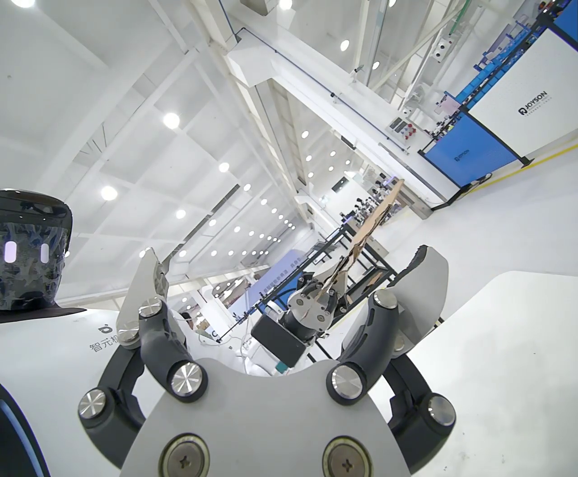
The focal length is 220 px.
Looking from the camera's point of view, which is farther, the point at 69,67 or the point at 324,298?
the point at 69,67

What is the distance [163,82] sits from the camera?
3.125 metres

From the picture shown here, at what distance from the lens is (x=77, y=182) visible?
3255 mm

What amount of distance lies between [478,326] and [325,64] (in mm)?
4414

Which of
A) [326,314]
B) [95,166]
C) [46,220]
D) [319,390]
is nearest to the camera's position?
[319,390]

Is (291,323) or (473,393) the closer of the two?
(291,323)

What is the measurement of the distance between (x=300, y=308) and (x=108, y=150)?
13.525 feet

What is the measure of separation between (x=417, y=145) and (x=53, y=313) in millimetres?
4550

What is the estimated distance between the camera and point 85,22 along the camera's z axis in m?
2.098

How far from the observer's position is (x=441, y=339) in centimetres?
57.4

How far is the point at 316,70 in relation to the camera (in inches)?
142.85

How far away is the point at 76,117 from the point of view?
2608 mm

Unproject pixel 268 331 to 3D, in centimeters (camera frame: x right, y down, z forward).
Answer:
(-1.2, 11.8, 26.3)

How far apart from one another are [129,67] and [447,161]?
477.8 centimetres

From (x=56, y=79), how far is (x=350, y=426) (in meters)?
3.795

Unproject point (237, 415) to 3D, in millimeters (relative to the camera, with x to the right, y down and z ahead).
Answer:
(-10, 43, 51)

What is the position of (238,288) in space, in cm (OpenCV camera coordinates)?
(-122.2, 165.2, 661.4)

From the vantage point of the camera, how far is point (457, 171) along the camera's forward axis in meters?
3.319

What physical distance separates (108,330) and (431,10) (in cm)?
680.1

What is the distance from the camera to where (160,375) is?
6.2 cm

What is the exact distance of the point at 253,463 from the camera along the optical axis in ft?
0.142

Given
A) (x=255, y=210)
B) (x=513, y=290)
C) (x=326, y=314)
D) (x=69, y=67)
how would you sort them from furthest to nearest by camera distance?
(x=255, y=210), (x=69, y=67), (x=513, y=290), (x=326, y=314)

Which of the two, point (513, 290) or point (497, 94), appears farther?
point (497, 94)
